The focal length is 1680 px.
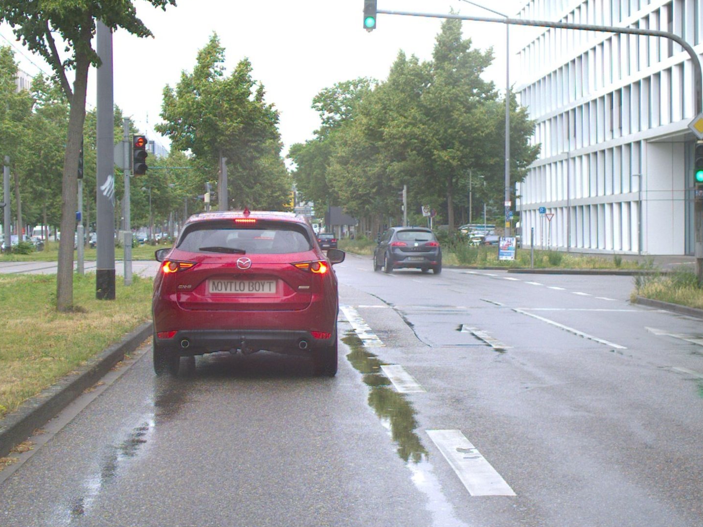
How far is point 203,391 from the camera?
1502cm

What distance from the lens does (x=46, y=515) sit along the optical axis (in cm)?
881

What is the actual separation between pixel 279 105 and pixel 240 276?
63635mm

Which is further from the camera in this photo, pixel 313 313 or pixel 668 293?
pixel 668 293

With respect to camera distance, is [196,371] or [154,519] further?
[196,371]

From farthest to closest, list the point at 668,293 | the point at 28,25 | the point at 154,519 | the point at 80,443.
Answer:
the point at 668,293 → the point at 28,25 → the point at 80,443 → the point at 154,519

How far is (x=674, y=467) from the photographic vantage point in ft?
35.5

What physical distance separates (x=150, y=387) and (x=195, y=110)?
63.5 meters

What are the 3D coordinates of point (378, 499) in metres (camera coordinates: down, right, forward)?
(1.30, 0.15, 9.29)

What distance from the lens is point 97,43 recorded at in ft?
77.9

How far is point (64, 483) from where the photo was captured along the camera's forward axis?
983cm

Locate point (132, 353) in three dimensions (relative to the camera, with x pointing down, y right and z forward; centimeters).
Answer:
(96, -236, 1801)

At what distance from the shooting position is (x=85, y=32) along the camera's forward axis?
2374 cm

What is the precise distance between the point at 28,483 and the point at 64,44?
1547 cm

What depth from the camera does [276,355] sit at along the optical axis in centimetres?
1598

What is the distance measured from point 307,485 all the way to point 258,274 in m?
6.37

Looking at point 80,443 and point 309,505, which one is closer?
point 309,505

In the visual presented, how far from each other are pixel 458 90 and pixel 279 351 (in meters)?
61.8

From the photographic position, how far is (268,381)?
16.2 metres

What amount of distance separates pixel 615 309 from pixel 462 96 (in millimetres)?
46798

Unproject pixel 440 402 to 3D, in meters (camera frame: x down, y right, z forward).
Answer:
(1.19, 0.77, 14.51)

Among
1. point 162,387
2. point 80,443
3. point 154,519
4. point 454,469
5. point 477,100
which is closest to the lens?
point 154,519

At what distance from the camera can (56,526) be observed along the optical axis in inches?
333
